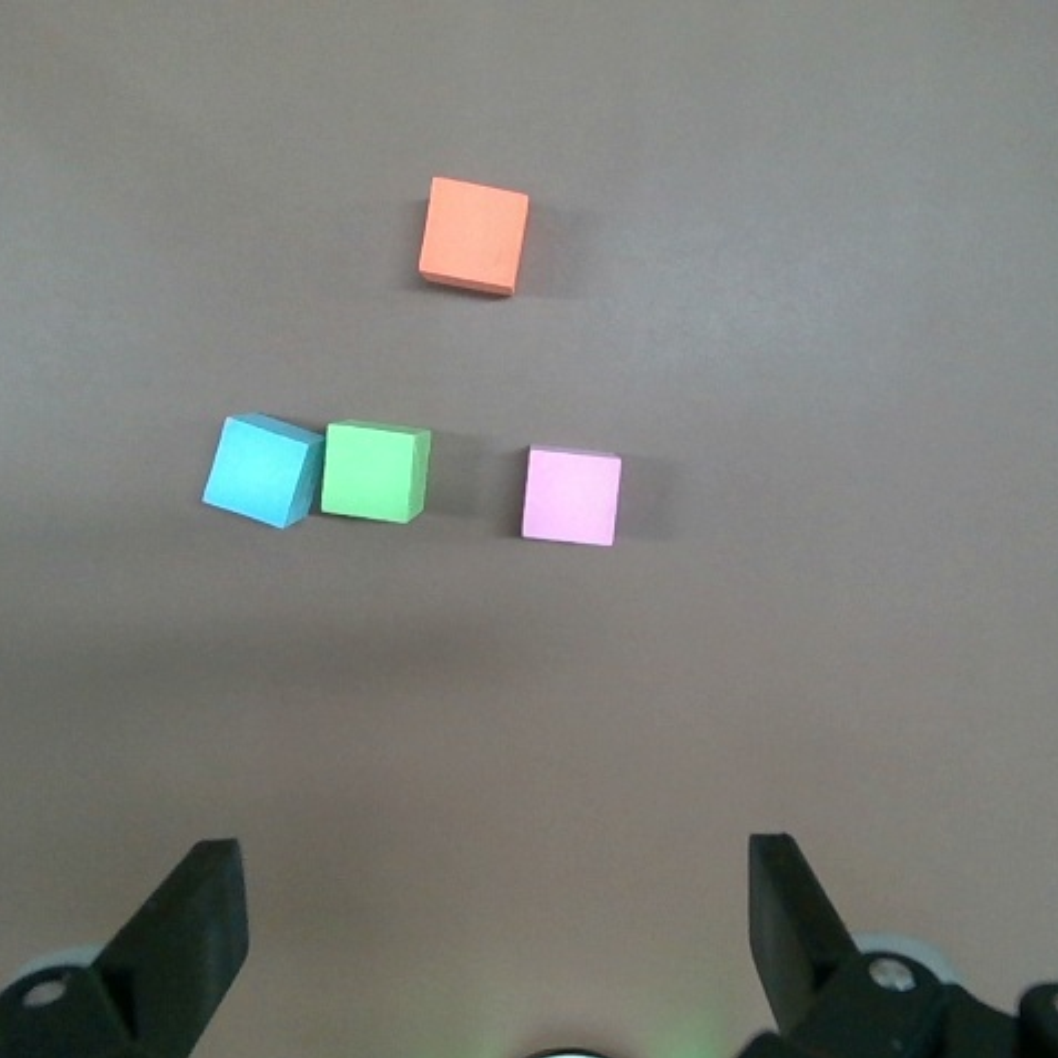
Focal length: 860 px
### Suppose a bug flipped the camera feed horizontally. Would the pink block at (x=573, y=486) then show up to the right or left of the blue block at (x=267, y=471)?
left

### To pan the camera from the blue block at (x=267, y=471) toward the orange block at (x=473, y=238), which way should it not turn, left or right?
left

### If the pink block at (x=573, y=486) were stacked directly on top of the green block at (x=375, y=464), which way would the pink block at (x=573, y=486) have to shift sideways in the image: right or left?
left

